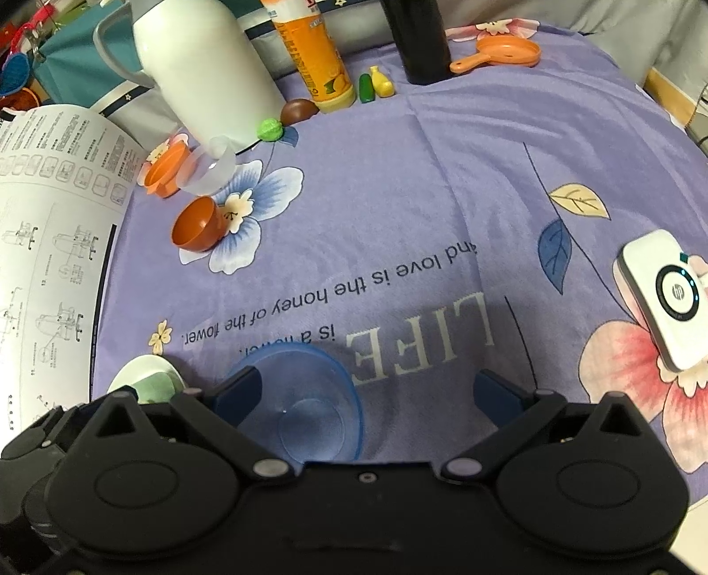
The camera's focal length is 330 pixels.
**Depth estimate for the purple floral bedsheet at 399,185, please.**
0.29 meters.

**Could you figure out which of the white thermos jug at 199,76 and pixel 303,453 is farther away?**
The white thermos jug at 199,76.

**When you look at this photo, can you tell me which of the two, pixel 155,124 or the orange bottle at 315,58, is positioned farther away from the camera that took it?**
Pixel 155,124.

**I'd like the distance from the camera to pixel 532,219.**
0.23 meters.

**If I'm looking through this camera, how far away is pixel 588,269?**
0.20 meters.

